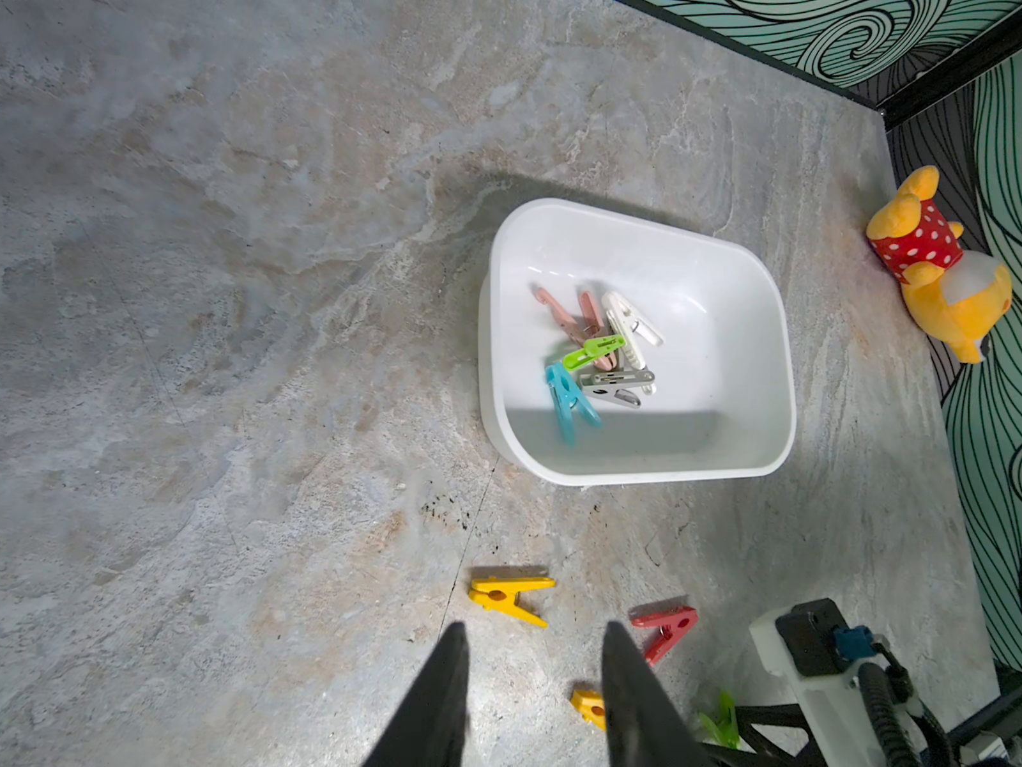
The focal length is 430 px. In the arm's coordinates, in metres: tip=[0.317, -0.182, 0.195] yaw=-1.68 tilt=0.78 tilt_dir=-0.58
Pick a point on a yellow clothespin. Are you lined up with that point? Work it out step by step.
Yellow clothespin: pixel (494, 592)
Where the gripper would land if lowered straight down: (410, 542)
Gap right in the image ≈ 0.054 m
Gap up in the image ≈ -0.031 m
Image right, in the arm's axes = (cos(yaw), sin(yaw)) = (cos(-1.68), sin(-1.68)) = (-0.109, -0.994)
Image up, in the arm's axes = (-sin(yaw), cos(yaw)) = (0.994, -0.109)
Move = gap right · image right + gap up · image up = 0.054 · (-0.109, -0.994) + (-0.031) · (0.994, -0.109) = (-0.037, -0.050) m
New position = tip + move = (0.317, -0.182) + (-0.037, -0.050) = (0.280, -0.232) m
Length of the move = √((-0.037)² + (-0.050)²) = 0.062 m
Lined up (within 0.02 m)? 0.062 ≥ 0.02, so no
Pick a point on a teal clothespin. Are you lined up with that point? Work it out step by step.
Teal clothespin: pixel (566, 395)
Where the gripper would land if lowered straight down: (410, 542)
Gap right in the image ≈ 0.104 m
Gap up in the image ≈ 0.092 m
Image right, in the arm's axes = (cos(yaw), sin(yaw)) = (cos(-1.68), sin(-1.68)) = (-0.109, -0.994)
Image up, in the arm's axes = (-sin(yaw), cos(yaw)) = (0.994, -0.109)
Move = gap right · image right + gap up · image up = 0.104 · (-0.109, -0.994) + 0.092 · (0.994, -0.109) = (0.080, -0.113) m
New position = tip + move = (0.317, -0.182) + (0.080, -0.113) = (0.397, -0.295) m
Length of the move = √(0.080² + (-0.113)²) = 0.138 m
Lined up (within 0.02 m)? 0.138 ≥ 0.02, so no
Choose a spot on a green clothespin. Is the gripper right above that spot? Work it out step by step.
Green clothespin: pixel (596, 347)
Where the gripper would land if lowered straight down: (410, 542)
Gap right in the image ≈ 0.124 m
Gap up in the image ≈ 0.125 m
Image right, in the arm's axes = (cos(yaw), sin(yaw)) = (cos(-1.68), sin(-1.68)) = (-0.109, -0.994)
Image up, in the arm's axes = (-sin(yaw), cos(yaw)) = (0.994, -0.109)
Move = gap right · image right + gap up · image up = 0.124 · (-0.109, -0.994) + 0.125 · (0.994, -0.109) = (0.111, -0.137) m
New position = tip + move = (0.317, -0.182) + (0.111, -0.137) = (0.428, -0.319) m
Length of the move = √(0.111² + (-0.137)²) = 0.176 m
Lined up (within 0.02 m)? 0.176 ≥ 0.02, so no
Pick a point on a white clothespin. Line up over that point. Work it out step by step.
White clothespin: pixel (626, 321)
Where the gripper would land if lowered straight down: (410, 542)
Gap right in the image ≈ 0.148 m
Gap up in the image ≈ 0.146 m
Image right, in the arm's axes = (cos(yaw), sin(yaw)) = (cos(-1.68), sin(-1.68)) = (-0.109, -0.994)
Image up, in the arm's axes = (-sin(yaw), cos(yaw)) = (0.994, -0.109)
Move = gap right · image right + gap up · image up = 0.148 · (-0.109, -0.994) + 0.146 · (0.994, -0.109) = (0.129, -0.163) m
New position = tip + move = (0.317, -0.182) + (0.129, -0.163) = (0.446, -0.345) m
Length of the move = √(0.129² + (-0.163)²) = 0.208 m
Lined up already (within 0.02 m)? 0.208 ≥ 0.02, so no
